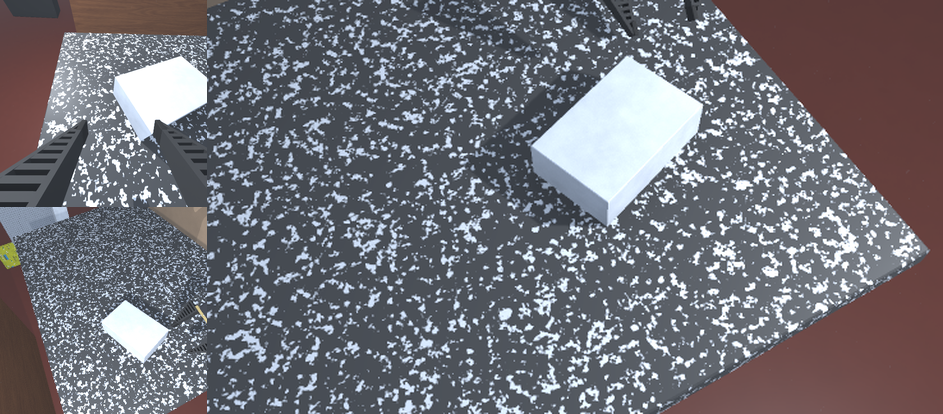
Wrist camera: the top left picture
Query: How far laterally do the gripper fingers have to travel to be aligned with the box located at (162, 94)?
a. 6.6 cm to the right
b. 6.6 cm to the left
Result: a.
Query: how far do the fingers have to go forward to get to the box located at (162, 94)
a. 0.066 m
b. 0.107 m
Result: a.
